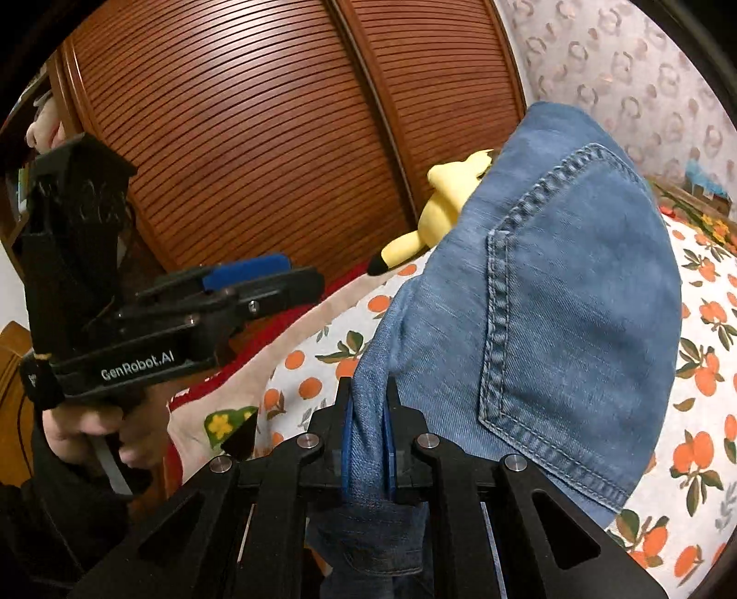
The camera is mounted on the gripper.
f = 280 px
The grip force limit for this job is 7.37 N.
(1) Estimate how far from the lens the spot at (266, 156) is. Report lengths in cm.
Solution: Close to 57.0 centimeters.
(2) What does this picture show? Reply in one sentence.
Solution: A black gripper holds up a piece of blue denim clothing over a bed with a fruit-patterned sheet, while a hand holds another gripper device at the left.
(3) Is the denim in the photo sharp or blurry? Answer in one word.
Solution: Sharp
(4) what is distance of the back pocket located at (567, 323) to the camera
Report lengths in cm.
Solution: Around 11.8 centimeters.
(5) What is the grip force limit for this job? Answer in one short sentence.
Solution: The grip force limit is 7.37 N.
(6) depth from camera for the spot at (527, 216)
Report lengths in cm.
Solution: It's 14.3 centimeters away.
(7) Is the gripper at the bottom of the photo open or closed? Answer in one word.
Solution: Closed
